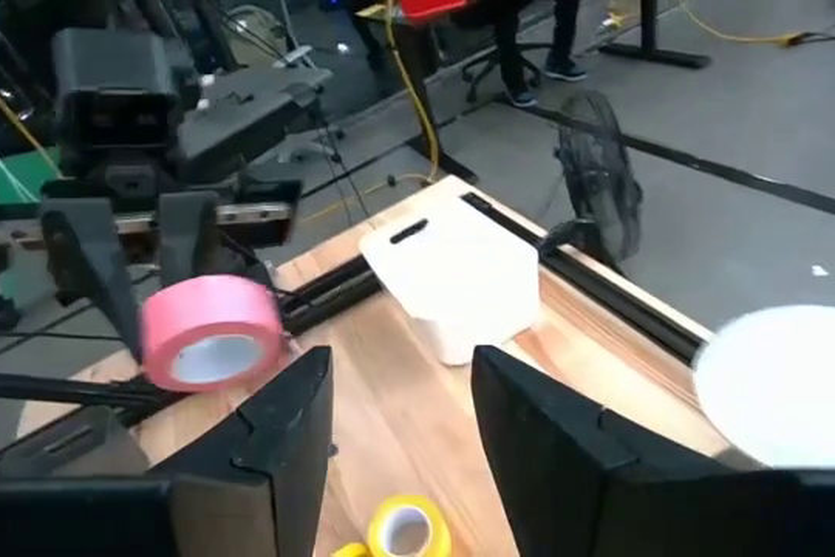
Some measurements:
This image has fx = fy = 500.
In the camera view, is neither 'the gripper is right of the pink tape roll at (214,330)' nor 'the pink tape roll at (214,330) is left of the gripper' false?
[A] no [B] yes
[B]
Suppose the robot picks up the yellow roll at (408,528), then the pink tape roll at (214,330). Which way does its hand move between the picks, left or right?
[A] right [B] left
[B]
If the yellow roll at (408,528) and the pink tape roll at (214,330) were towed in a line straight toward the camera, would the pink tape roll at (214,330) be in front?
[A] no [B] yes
[B]
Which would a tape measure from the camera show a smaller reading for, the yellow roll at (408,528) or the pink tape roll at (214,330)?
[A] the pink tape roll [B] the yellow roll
[A]
